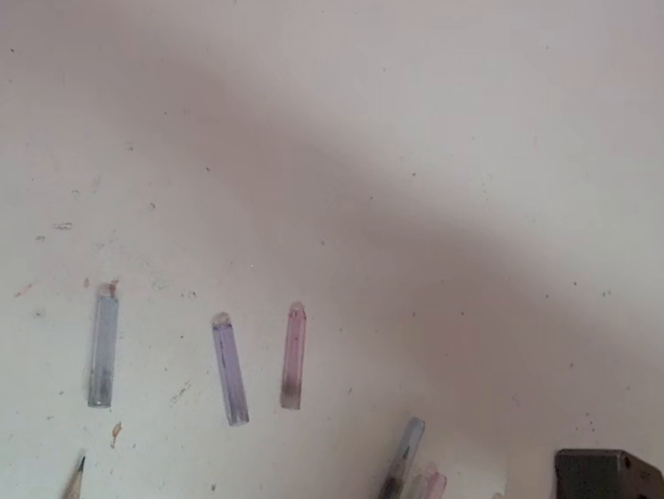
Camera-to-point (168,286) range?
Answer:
0.282 m.
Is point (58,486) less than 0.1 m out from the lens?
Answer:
no
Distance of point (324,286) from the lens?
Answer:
Somewhere near 0.328 m.
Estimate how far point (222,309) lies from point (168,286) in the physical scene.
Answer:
Roughly 0.030 m in a straight line.
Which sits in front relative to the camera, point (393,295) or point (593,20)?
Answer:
Point (393,295).
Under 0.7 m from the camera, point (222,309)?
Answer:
yes
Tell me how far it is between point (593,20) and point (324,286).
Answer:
The distance is about 0.282 m.
